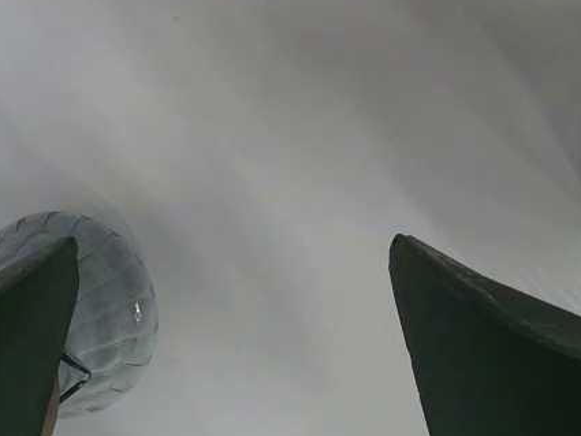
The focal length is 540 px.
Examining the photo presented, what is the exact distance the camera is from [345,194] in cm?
26.8

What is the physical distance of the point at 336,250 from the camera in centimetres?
27.2

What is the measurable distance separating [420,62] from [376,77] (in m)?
0.021

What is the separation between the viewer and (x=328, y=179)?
0.879 ft

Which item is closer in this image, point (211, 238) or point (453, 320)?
point (453, 320)

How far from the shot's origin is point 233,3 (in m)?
0.264

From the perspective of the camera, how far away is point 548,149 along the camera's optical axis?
253 millimetres

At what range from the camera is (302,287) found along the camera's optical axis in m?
0.276

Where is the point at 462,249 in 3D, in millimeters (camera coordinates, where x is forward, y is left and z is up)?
(264, -81, -15)

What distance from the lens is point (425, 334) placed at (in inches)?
4.99

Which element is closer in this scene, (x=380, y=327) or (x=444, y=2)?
(x=444, y=2)

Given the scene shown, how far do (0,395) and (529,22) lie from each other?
0.253 meters

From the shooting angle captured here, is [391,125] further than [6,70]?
No

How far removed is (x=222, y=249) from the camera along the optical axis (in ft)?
0.917

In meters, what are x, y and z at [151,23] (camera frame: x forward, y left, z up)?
(0.271, 0.074, 0.103)

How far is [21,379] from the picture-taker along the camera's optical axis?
0.108 meters

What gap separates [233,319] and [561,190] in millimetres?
169

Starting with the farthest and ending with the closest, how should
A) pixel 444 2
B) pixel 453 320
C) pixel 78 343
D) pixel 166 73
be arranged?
pixel 166 73, pixel 444 2, pixel 78 343, pixel 453 320

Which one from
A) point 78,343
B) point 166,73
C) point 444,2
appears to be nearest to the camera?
point 78,343

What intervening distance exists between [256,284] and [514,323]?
0.644 feet

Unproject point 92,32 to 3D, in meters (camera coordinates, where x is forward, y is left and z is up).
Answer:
(0.276, 0.108, 0.101)

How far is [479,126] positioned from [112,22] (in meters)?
0.194

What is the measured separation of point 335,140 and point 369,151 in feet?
0.057
